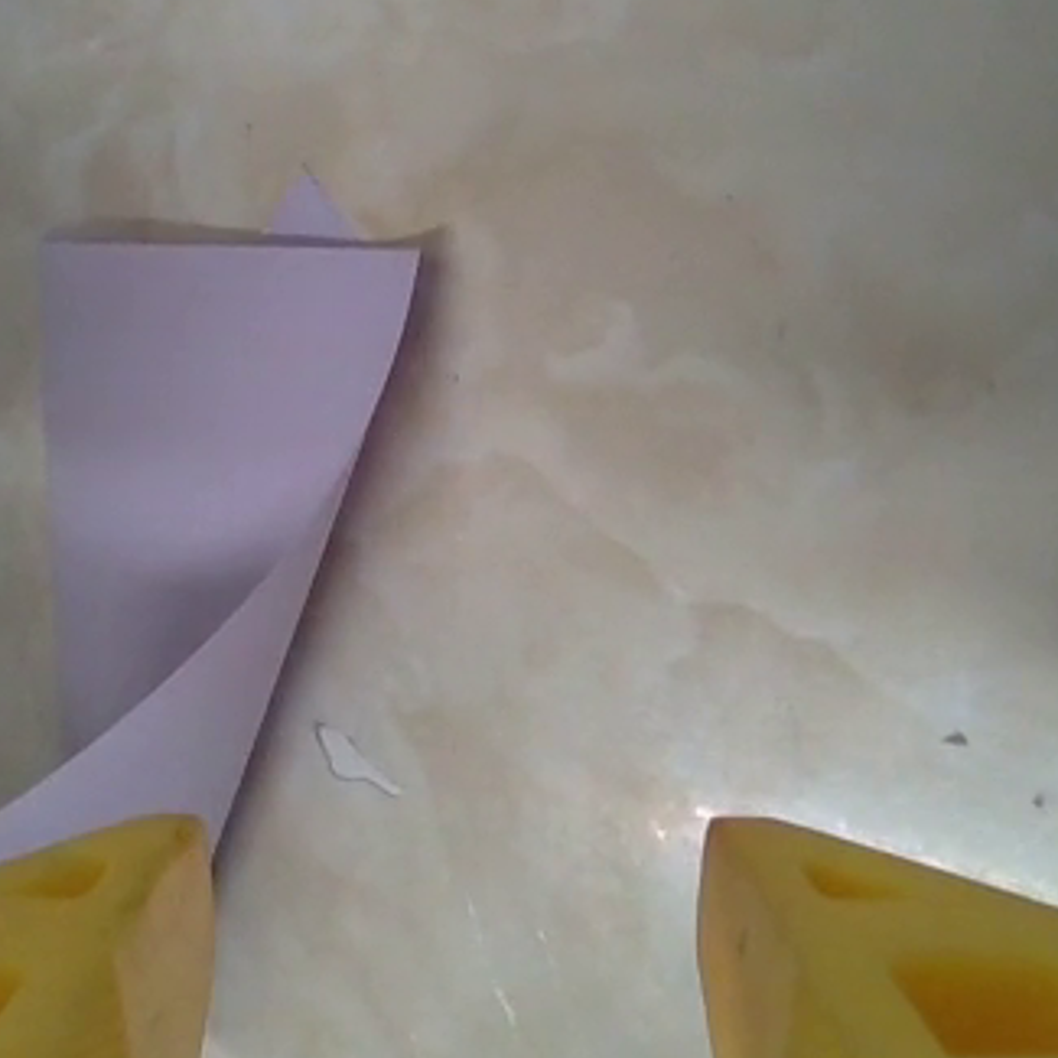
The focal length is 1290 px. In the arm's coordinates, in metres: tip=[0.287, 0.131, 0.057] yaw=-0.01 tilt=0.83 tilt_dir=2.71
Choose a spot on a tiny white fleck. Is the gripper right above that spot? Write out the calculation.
Tiny white fleck: at (336, 743)
Where the gripper would land: (796, 705)
Error right in the picture ≈ -0.070 m
Error up in the picture ≈ -0.025 m
Picture right, in the arm's axes = (cos(yaw), sin(yaw)) = (cos(-0.01), sin(-0.01)) = (1.000, -0.010)
Picture up, in the arm's axes = (-sin(yaw), cos(yaw)) = (0.010, 1.000)
Move = error right * picture right + error up * picture up = -0.070 * (1.000, -0.010) + (-0.025) * (0.010, 1.000) = (-0.070, -0.024) m
New position = tip + move = (0.287, 0.131) + (-0.070, -0.024) = (0.217, 0.107) m
Distance to move = sqrt((-0.070)^2 + (-0.024)^2) = 0.074 m
Lined up (within 0.02 m)? 0.074 >= 0.02, so no
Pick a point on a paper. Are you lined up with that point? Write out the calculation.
Paper: at (213, 369)
Where the gripper would land: (796, 705)
Error right in the picture ≈ -0.094 m
Error up in the picture ≈ 0.026 m
Picture right, in the arm's axes = (cos(yaw), sin(yaw)) = (cos(-0.01), sin(-0.01)) = (1.000, -0.010)
Picture up, in the arm's axes = (-sin(yaw), cos(yaw)) = (0.010, 1.000)
Move = error right * picture right + error up * picture up = -0.094 * (1.000, -0.010) + 0.026 * (0.010, 1.000) = (-0.094, 0.027) m
New position = tip + move = (0.287, 0.131) + (-0.094, 0.027) = (0.193, 0.158) m
Distance to move = sqrt((-0.094)^2 + 0.027^2) = 0.098 m
Lined up (within 0.02 m)? 0.098 >= 0.02, so no
